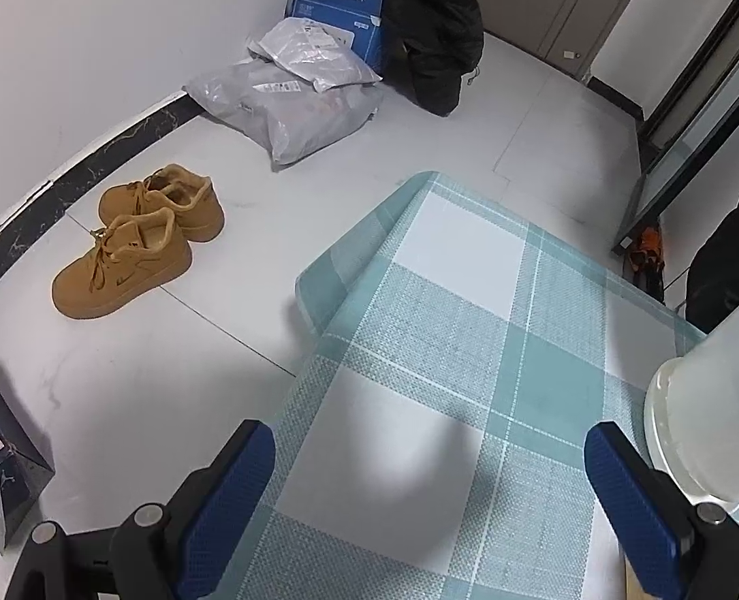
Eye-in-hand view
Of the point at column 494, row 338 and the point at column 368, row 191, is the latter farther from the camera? Yes
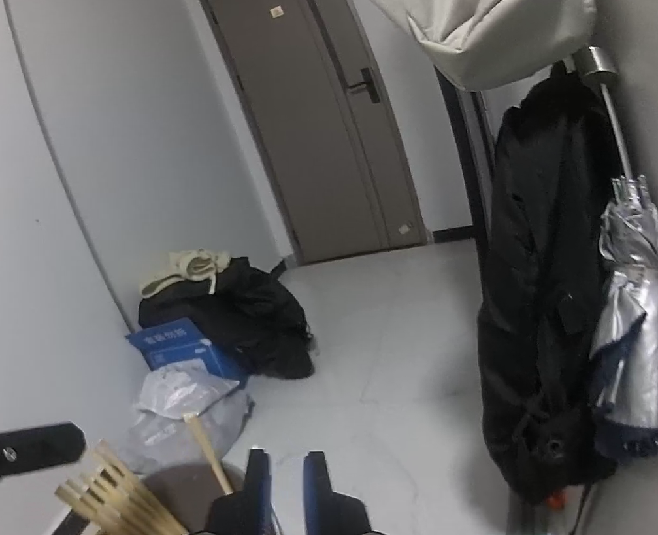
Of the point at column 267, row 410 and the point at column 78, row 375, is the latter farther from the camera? No
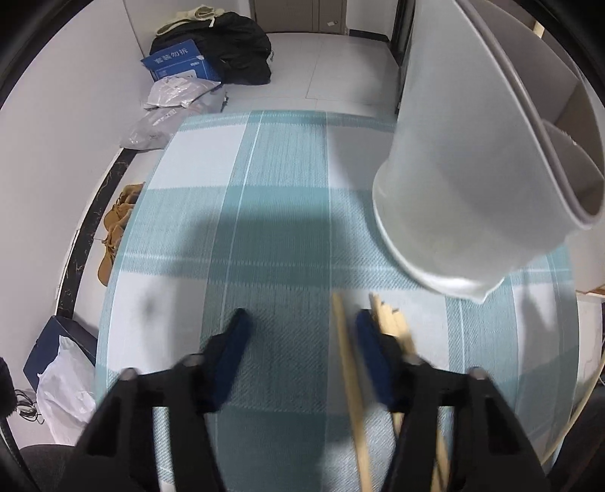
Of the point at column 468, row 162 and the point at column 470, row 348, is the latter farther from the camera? Yes
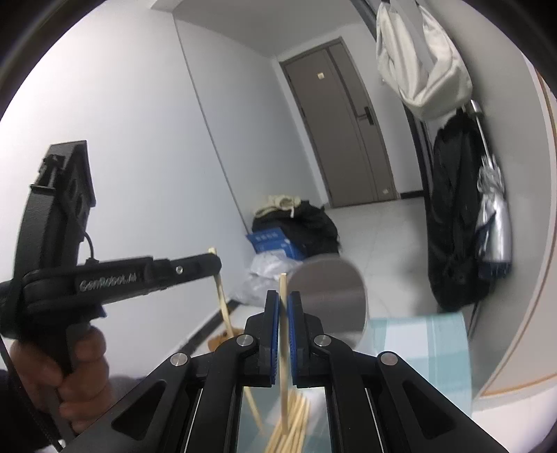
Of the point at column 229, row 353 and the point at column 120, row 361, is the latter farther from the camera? Yes
